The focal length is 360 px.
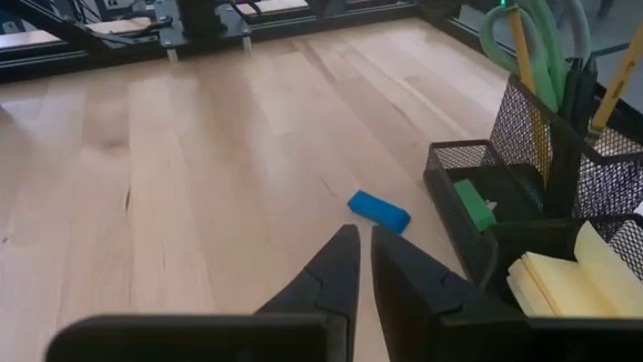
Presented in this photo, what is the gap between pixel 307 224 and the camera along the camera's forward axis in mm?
288

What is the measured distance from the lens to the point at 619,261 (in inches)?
7.30

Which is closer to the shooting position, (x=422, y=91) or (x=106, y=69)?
(x=422, y=91)

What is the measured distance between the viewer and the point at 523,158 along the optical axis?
269 millimetres

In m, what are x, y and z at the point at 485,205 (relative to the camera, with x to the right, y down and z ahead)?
(0.130, 0.020, 0.276)

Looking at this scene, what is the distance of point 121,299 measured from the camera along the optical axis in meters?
0.24

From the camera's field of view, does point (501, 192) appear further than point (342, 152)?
No

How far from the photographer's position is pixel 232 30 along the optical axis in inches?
20.82

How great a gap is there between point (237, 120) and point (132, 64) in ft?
0.74

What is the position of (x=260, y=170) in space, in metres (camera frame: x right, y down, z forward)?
(-0.057, -0.010, 0.339)

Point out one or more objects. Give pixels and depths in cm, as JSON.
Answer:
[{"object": "pencil", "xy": [642, 37], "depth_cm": 19.2}]

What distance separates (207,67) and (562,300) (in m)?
0.48

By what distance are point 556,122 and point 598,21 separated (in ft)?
11.75

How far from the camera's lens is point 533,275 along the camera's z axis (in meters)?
0.20

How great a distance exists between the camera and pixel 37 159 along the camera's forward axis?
36.1cm

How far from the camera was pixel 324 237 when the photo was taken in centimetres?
27.8

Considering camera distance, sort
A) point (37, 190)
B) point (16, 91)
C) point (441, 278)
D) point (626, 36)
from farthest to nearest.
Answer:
point (626, 36), point (16, 91), point (37, 190), point (441, 278)
